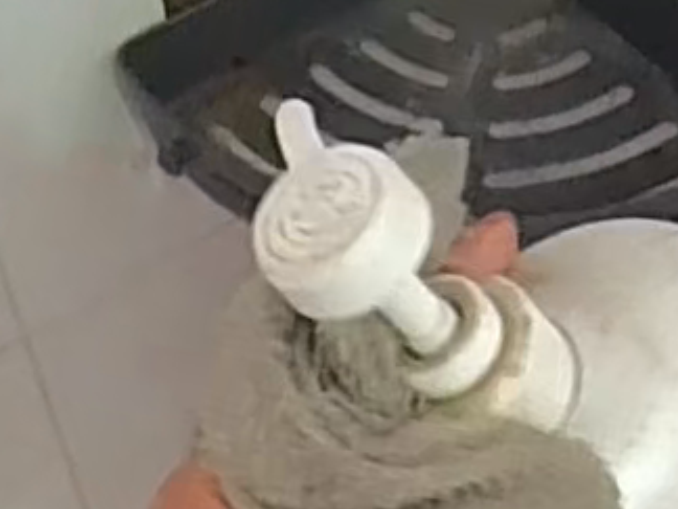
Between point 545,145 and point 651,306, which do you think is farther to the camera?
point 545,145

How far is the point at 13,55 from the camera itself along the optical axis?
0.579m

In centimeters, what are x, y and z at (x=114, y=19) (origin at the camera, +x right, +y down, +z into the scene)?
(-9.5, -9.9, 59.8)

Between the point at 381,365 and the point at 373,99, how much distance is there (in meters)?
0.414

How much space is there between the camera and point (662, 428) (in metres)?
0.257

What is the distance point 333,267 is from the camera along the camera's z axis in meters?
0.223

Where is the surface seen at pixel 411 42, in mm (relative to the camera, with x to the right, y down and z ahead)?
(35, -102, 669)

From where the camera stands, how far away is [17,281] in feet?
2.123

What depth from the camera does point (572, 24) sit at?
67.2 centimetres

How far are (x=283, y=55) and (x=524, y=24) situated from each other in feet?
0.387

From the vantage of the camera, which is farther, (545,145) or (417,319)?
(545,145)

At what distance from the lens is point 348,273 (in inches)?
8.77

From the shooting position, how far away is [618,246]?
28.2 centimetres

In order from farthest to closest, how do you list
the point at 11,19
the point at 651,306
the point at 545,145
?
the point at 545,145 → the point at 11,19 → the point at 651,306

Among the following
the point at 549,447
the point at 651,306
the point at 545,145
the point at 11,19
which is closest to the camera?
the point at 549,447

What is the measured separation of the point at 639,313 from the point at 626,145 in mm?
372

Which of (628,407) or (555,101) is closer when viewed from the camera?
(628,407)

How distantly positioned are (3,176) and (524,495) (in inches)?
16.50

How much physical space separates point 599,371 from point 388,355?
0.042m

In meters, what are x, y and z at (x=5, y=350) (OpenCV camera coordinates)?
(-0.155, 0.045, 0.663)

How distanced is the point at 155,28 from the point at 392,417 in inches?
15.63

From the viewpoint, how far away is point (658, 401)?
0.258 metres

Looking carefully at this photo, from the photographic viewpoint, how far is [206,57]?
642 mm
